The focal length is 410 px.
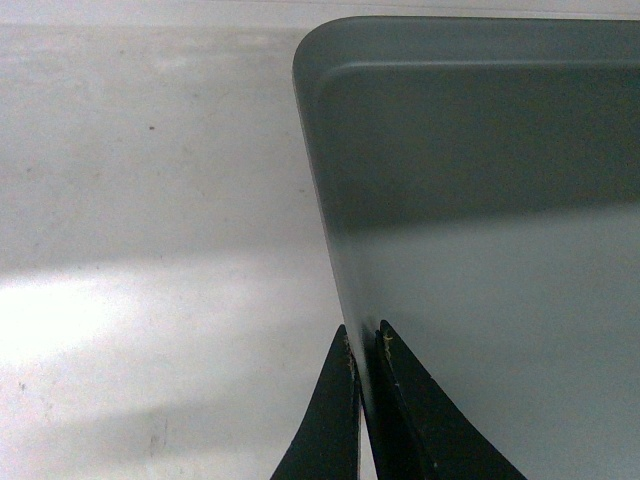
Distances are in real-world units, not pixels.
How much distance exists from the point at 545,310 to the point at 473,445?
2.66 inches

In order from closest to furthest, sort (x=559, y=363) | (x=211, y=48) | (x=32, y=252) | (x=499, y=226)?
(x=559, y=363)
(x=499, y=226)
(x=32, y=252)
(x=211, y=48)

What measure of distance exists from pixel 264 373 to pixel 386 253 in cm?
9.7

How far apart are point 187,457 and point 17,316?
0.104 m

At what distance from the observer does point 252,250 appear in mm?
217

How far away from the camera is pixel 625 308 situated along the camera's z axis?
0.120 meters

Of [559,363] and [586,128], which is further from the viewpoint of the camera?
[586,128]

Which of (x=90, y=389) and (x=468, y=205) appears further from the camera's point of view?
(x=90, y=389)

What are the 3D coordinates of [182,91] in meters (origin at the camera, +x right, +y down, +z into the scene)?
(-0.100, -0.108, 0.281)

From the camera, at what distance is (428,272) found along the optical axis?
117 mm

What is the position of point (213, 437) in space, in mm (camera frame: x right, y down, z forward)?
(-47, 80, 166)

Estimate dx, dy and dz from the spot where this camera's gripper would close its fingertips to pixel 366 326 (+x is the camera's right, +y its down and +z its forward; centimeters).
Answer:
(0.1, -0.2, 0.1)

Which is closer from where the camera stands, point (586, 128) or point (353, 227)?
point (353, 227)

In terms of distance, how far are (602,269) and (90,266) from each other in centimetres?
22.0

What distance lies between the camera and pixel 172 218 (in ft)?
0.732

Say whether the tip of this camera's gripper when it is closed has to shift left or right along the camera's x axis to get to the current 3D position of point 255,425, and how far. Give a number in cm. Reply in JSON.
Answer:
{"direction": "left", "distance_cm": 3.9}

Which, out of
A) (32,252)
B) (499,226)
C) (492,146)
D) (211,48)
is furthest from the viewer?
(211,48)

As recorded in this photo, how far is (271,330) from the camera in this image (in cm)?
19.4

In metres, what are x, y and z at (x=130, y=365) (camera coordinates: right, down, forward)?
(-0.087, 0.053, 0.179)

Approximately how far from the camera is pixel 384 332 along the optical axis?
0.089 m

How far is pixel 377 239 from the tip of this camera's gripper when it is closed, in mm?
33

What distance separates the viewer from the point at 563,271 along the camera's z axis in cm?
12.4

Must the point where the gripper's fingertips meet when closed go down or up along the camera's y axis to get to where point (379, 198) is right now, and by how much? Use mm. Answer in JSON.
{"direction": "up", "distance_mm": 38}

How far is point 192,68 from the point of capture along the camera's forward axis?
296mm

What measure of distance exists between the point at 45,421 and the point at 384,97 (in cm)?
18.9

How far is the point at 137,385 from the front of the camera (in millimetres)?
174
